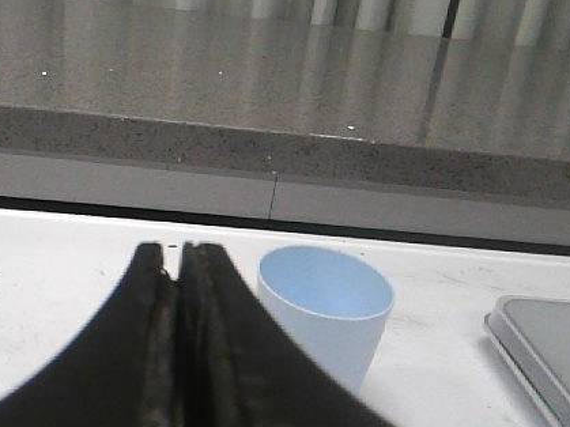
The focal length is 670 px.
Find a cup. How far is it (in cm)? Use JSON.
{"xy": [329, 301], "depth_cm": 41.4}
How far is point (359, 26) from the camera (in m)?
1.200
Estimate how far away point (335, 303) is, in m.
0.412
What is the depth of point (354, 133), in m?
0.592
